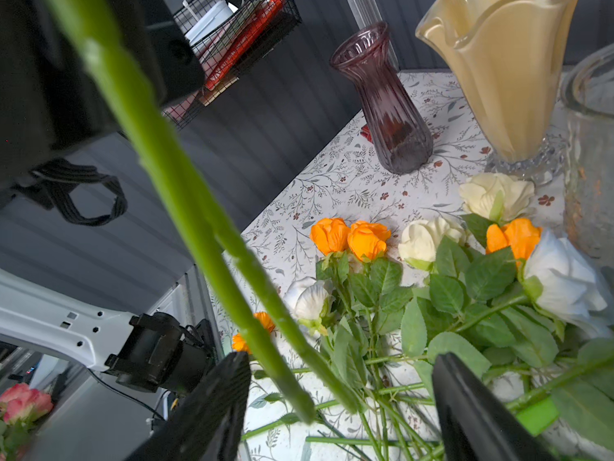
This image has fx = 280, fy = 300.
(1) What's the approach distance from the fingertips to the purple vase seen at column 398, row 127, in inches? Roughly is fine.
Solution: approximately 15 in
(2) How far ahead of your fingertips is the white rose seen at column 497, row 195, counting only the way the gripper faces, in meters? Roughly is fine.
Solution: approximately 0.24 m
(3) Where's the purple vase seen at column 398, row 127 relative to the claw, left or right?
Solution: right
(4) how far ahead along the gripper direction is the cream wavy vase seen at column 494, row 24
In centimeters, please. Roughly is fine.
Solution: approximately 20 cm
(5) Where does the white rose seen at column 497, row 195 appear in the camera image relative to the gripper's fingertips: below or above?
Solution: above
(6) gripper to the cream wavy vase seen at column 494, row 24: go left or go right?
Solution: right
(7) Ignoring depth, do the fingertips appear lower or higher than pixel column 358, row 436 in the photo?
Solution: higher
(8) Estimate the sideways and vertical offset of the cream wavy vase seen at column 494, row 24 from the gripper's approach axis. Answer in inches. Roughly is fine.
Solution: 5 in to the right / 4 in up
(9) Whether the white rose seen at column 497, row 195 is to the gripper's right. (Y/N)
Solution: Y
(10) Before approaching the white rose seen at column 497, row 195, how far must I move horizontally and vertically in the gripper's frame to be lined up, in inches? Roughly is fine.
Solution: 7 in to the right / 2 in down
